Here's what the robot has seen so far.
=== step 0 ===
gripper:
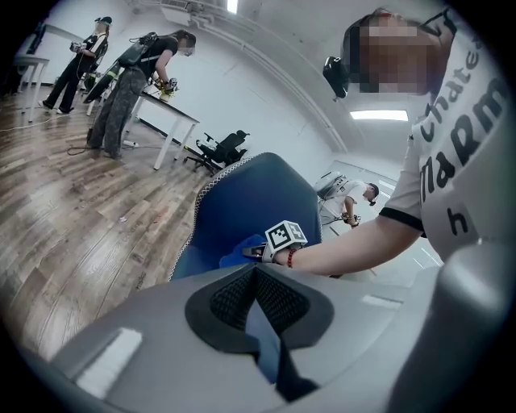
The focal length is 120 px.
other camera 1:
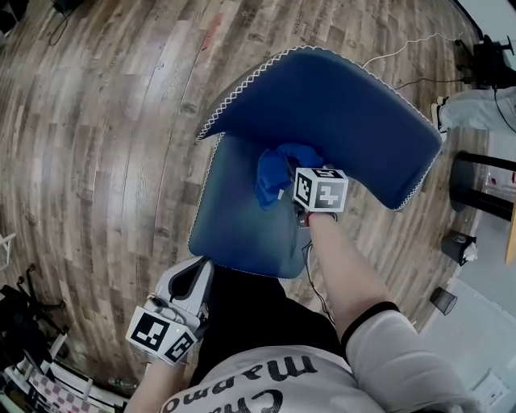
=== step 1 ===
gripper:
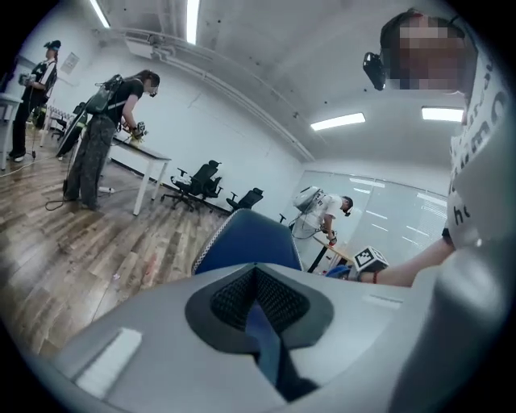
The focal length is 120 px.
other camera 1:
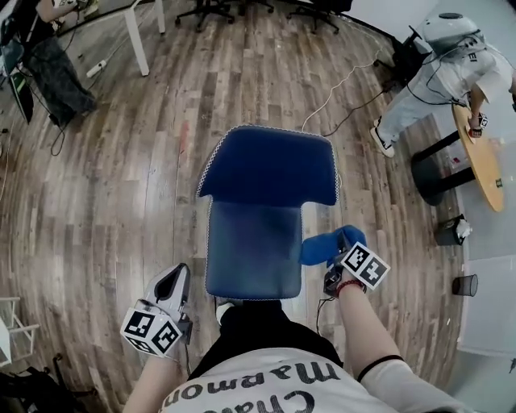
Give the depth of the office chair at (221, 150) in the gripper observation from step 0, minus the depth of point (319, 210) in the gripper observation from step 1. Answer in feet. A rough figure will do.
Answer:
2
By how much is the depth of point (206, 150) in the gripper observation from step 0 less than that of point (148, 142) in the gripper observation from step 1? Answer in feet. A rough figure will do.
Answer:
1
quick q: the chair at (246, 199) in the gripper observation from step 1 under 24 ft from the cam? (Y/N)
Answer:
Y
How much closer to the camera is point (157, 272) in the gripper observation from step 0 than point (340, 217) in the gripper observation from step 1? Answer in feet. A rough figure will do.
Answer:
6
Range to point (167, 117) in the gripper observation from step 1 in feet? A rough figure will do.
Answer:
7
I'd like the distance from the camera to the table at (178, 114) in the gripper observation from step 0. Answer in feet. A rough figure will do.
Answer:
3
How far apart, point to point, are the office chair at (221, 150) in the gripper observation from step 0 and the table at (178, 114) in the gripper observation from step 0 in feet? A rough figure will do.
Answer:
4
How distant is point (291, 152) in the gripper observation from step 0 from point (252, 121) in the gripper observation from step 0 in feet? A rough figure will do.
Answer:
5
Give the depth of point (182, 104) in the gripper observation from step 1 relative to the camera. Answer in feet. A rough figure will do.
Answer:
8
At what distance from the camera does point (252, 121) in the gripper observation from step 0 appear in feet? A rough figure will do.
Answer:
9
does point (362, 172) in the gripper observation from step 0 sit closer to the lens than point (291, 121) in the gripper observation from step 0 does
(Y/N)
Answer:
Y
